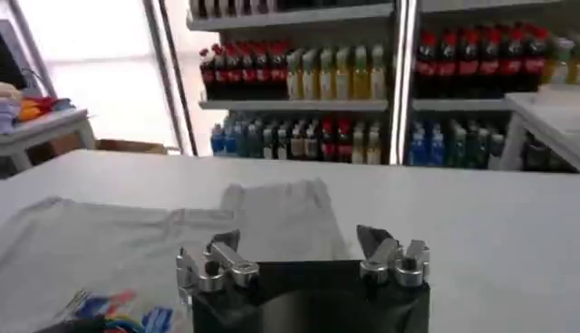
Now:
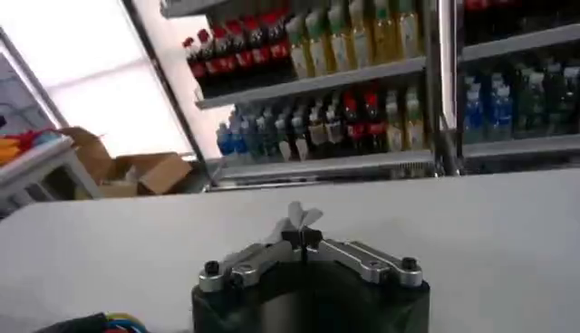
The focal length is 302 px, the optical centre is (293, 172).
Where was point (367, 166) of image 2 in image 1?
hidden
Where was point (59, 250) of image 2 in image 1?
[119, 177]
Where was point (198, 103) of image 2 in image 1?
[201, 103]
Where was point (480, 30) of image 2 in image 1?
[427, 90]
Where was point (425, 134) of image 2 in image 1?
[381, 160]
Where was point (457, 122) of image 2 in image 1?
[403, 154]
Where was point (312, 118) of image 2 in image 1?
[294, 132]
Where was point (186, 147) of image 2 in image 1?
[172, 141]
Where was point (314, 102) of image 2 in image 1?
[298, 120]
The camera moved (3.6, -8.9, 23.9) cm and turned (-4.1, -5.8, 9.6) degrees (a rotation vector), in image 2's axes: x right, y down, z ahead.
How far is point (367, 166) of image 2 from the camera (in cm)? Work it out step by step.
Same point in image 1: hidden, so can't triangulate
Depth by eye ≈ 106.1 cm
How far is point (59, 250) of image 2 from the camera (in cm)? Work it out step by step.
Same point in image 1: (119, 177)
Lens distortion: small
With the camera's turn undone = (119, 177) rotated by (4.1, 5.8, -9.6) degrees = (159, 181)
Shift in x = 159 - 59 = 100 px
Pixels from centre = 159 - 293 = -134 px
Depth = (focal length * move right - pixels from centre * move ahead) / shift = (302 * 3.6 - (-134) * 23.9) / 100 = (1087.2 - (-3202.6)) / 100 = 4289.8 / 100 = 42.9 cm
